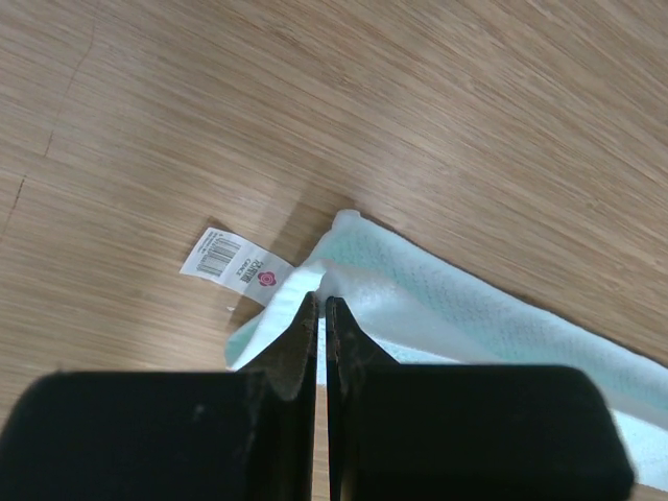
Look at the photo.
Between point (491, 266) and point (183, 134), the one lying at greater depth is point (491, 266).
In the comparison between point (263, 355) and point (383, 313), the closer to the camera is point (263, 355).
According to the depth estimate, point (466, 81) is 0.162 m from the camera.
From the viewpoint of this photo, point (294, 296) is 0.175 m away.
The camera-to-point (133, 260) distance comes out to 0.193 m.
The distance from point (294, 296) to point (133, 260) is 0.082 m.
